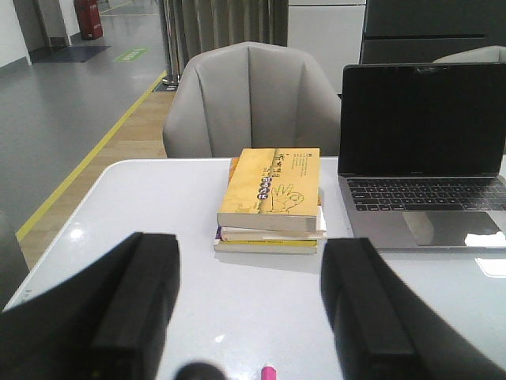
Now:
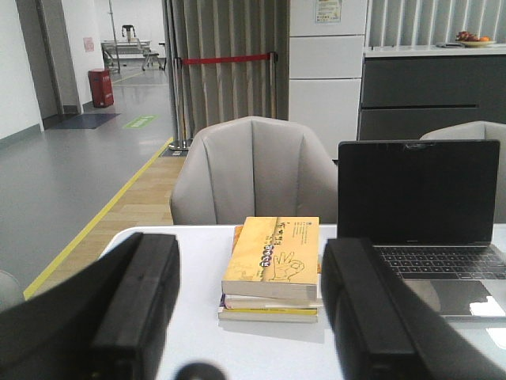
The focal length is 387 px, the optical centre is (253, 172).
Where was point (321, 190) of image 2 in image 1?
[322, 121]
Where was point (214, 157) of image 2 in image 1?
[208, 87]
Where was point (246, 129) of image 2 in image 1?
[242, 56]
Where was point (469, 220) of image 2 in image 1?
[478, 150]
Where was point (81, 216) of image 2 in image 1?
[75, 152]
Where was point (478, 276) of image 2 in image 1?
[484, 207]
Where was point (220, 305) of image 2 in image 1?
[216, 237]
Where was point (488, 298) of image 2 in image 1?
[493, 230]
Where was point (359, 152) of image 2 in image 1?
[366, 76]
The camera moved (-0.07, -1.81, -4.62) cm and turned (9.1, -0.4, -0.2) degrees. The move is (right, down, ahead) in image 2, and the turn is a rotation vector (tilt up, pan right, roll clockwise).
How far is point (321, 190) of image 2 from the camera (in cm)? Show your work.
Match in image 1: (322, 121)
Lens distortion: small
With the camera's turn undone = (322, 121) rotated by (-9.1, 0.4, 0.2) degrees = (324, 183)
Shift in y = 183 - 190 = -7 px, too small to triangulate
Depth by eye: about 106.4 cm
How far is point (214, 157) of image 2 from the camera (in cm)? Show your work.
Match in image 1: (208, 87)
Lens distortion: small
With the camera's turn undone = (208, 87) rotated by (-9.1, 0.4, 0.2) degrees = (212, 150)
Shift in y = 150 - 157 = -7 px, too small to triangulate
Depth by eye: about 111.0 cm
